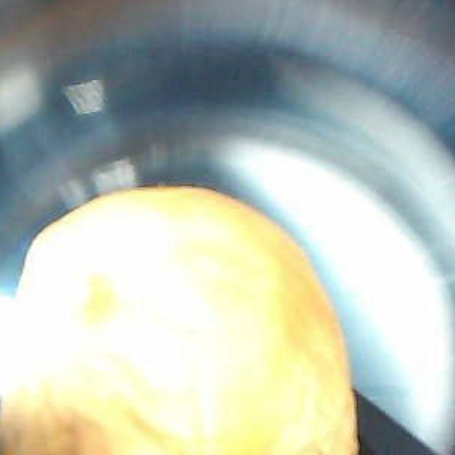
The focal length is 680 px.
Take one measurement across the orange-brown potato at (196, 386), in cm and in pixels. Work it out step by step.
True span ≈ 4.8 cm
Endpoints: (8, 386), (351, 386)
Apparent span = 351 − 8 = 343 px
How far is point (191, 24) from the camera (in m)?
0.15
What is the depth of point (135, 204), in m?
0.10
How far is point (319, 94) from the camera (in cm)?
15.6
